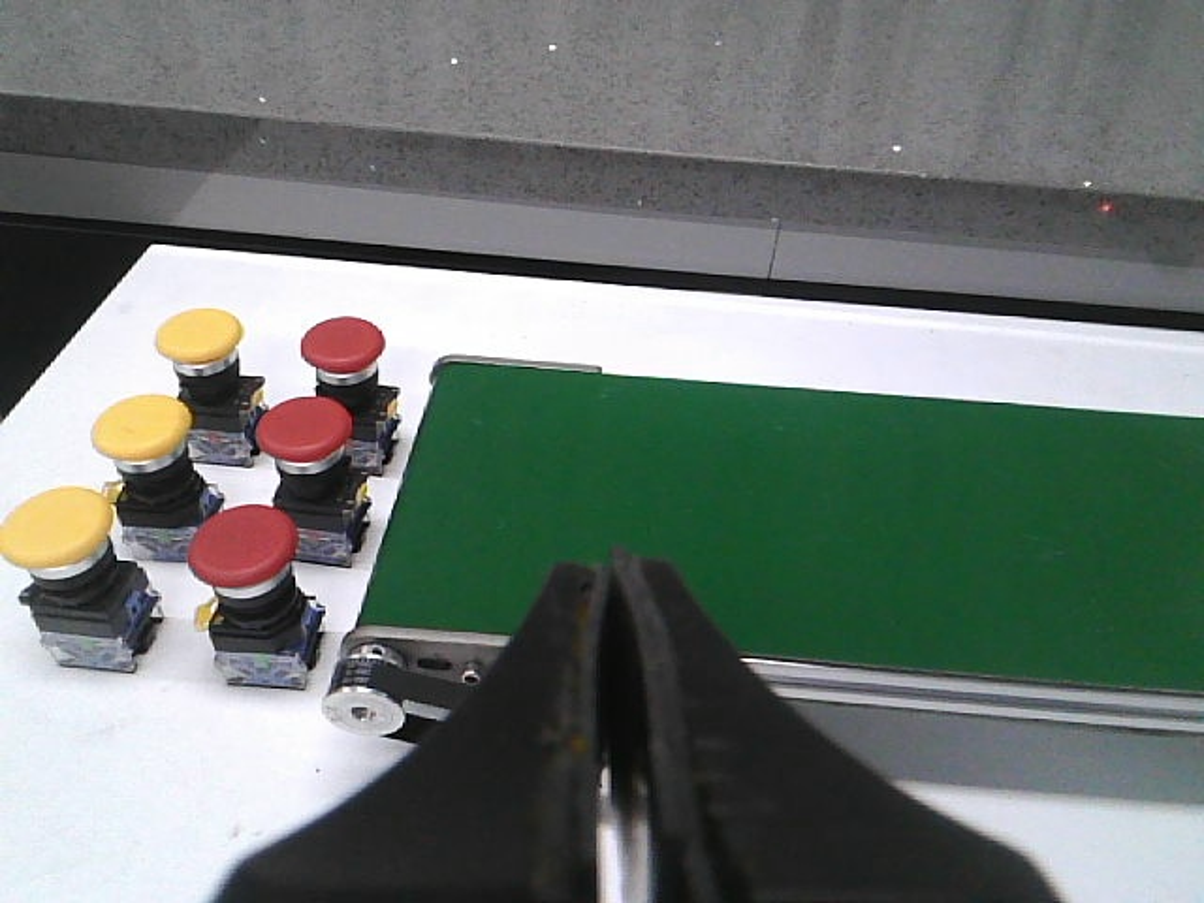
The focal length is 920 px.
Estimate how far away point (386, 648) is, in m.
0.318
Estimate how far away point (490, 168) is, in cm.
56.4
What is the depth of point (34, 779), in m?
0.344
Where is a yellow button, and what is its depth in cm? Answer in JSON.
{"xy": [61, 525], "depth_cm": 34.1}
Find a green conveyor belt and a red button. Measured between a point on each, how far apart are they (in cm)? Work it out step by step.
Green conveyor belt: at (885, 531), depth ≈ 36.6 cm
Red button: at (345, 343), depth ≈ 43.1 cm
Offset in the image plane ≈ 24.5 cm
Depth offset = 43.1 - 36.6 = 6.5 cm
Straight-line distance = sqrt(offset in the image plane^2 + depth offset^2) = sqrt(24.5^2 + 6.5^2) = 25.3 cm
